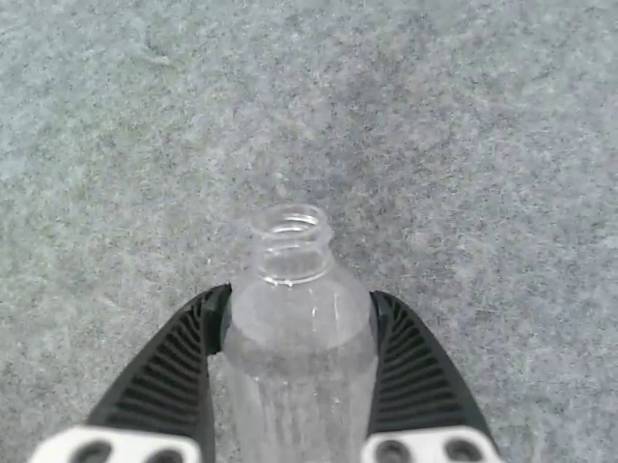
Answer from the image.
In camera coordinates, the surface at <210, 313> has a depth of 12.2 cm.
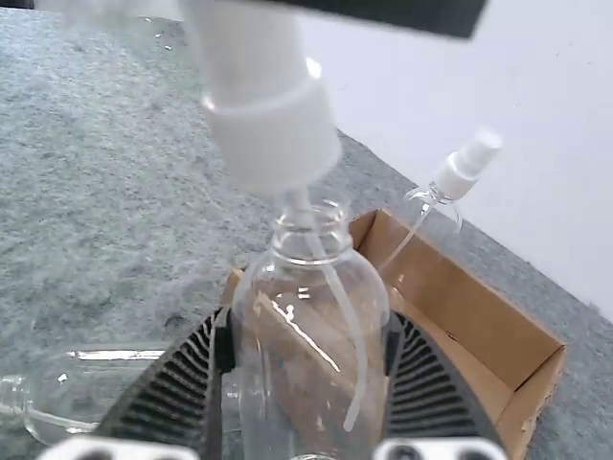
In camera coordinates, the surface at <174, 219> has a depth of 32.5 cm.
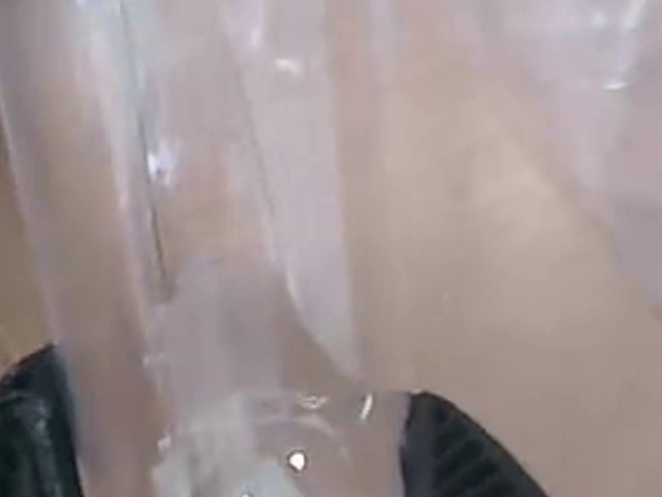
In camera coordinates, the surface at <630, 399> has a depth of 16.5 cm.
